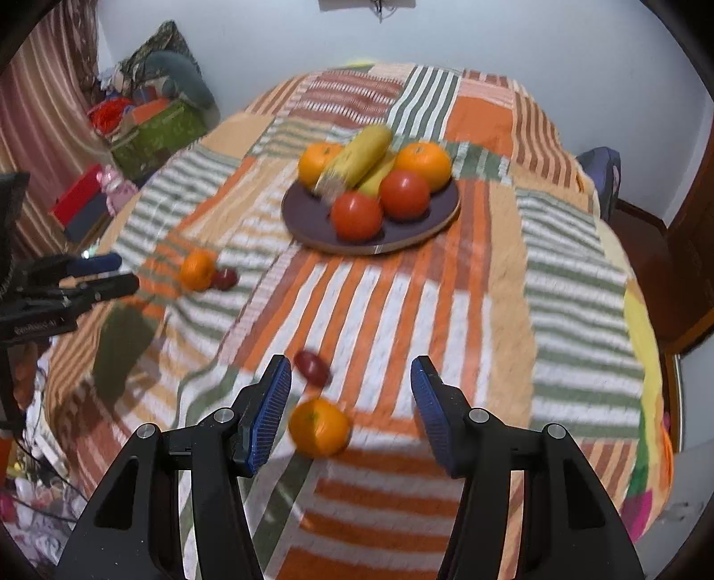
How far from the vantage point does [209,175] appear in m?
0.370

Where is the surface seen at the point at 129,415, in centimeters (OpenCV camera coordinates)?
(-18.1, 9.9, 15.7)

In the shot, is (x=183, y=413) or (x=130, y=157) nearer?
(x=183, y=413)

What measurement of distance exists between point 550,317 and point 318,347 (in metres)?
0.180

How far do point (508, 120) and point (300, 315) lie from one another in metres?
0.485

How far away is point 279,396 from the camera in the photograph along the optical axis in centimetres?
9.2

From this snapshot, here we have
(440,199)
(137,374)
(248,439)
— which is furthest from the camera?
(440,199)

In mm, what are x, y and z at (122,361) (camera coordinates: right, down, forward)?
(-215, 63, 192)

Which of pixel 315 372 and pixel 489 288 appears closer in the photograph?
pixel 315 372

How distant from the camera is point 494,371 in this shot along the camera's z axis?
0.500ft

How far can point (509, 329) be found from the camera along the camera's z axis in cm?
17.0

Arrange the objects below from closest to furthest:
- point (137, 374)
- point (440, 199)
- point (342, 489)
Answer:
point (342, 489)
point (137, 374)
point (440, 199)

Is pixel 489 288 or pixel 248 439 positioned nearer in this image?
pixel 248 439

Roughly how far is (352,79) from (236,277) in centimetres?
46.9

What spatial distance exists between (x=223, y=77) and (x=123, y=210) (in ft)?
4.287

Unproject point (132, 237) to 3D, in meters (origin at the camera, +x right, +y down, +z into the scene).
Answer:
(-0.324, -0.087, 0.312)

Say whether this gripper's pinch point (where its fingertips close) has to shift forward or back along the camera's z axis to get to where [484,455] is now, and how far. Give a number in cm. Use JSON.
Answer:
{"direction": "back", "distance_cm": 7.4}

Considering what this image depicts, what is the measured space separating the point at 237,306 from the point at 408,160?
0.219 m

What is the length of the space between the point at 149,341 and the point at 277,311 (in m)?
0.131

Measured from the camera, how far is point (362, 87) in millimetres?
420

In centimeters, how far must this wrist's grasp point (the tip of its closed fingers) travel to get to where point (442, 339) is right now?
7.6

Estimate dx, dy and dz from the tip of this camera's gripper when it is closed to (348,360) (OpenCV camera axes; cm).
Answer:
(-0.1, 0.6, 4.9)

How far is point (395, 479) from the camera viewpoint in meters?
0.126

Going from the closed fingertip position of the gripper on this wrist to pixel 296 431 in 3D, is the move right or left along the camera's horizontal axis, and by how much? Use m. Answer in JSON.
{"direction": "left", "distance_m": 0.028}

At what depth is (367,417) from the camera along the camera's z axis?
0.502 ft

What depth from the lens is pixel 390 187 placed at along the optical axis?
0.778 ft

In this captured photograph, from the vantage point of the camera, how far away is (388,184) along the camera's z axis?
238 millimetres
